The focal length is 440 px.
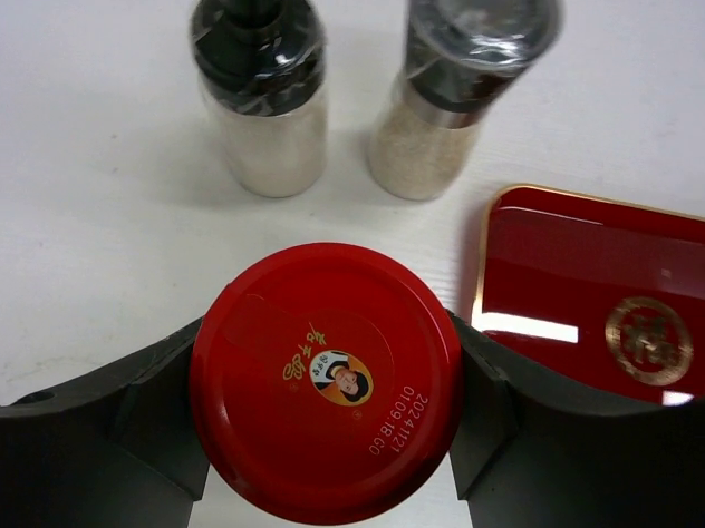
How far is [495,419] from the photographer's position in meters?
0.085

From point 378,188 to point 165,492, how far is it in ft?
0.746

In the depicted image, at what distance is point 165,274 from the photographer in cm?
26.1

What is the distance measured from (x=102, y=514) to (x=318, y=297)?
59 mm

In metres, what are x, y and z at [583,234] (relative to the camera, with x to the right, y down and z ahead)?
(0.154, -0.020, 0.291)

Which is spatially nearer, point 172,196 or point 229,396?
point 229,396

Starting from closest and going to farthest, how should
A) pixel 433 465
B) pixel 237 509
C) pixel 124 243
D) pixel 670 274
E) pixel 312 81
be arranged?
pixel 433 465, pixel 312 81, pixel 237 509, pixel 124 243, pixel 670 274

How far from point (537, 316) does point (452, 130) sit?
0.432ft

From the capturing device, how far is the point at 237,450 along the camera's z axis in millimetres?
94

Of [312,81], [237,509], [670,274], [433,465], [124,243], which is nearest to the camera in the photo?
[433,465]

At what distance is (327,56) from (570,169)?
0.191 metres

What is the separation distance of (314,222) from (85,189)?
0.478ft

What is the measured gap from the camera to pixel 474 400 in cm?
9.9

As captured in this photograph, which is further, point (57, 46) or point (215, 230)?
point (57, 46)

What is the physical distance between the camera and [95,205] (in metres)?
0.268

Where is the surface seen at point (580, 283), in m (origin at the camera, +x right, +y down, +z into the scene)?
(0.147, 0.013, 0.282)

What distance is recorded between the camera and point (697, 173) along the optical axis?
316 millimetres

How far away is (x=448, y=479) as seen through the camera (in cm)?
24.5

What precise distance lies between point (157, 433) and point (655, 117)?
15.16 inches

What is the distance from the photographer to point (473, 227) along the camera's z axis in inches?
11.34

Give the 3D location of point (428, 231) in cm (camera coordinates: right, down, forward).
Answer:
(5.0, -2.1, 28.4)

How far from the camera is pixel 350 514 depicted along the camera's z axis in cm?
9.3

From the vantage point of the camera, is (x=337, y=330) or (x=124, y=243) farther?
(x=124, y=243)
